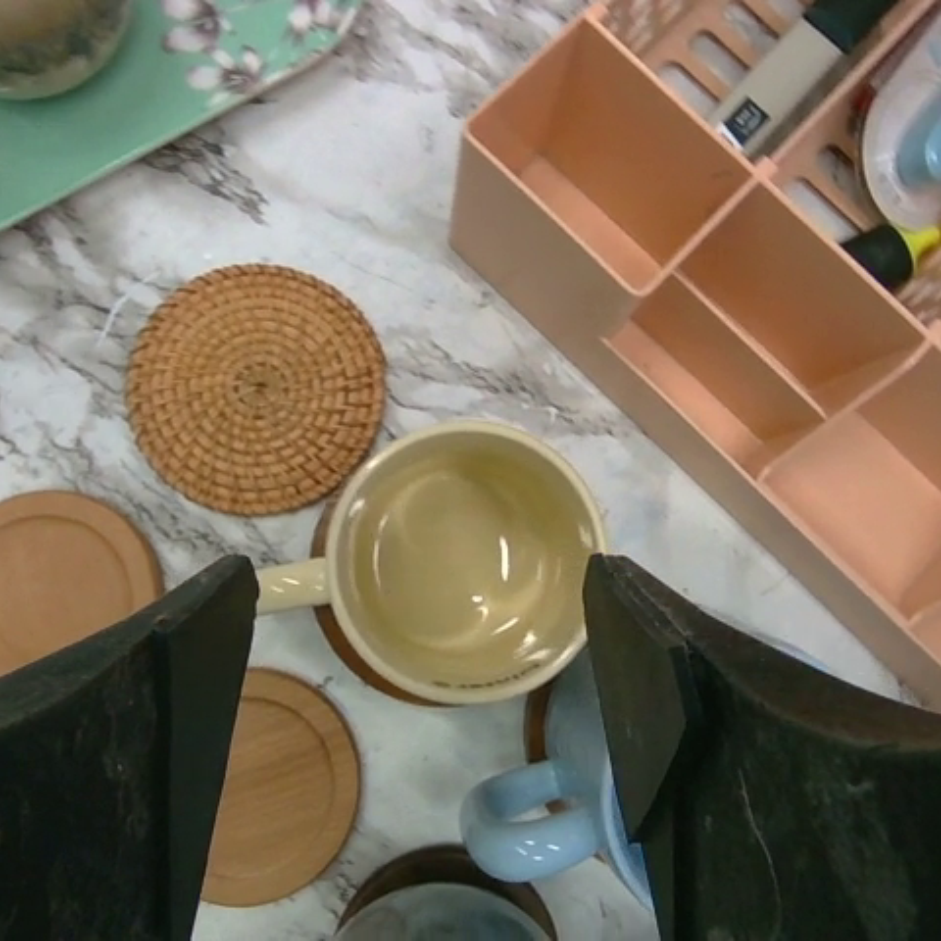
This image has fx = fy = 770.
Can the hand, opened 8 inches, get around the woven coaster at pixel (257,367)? Yes
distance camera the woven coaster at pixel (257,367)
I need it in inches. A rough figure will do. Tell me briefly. I'd say 13 inches.
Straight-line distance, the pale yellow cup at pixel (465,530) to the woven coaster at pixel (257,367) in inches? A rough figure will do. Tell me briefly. Somewhere around 4 inches.
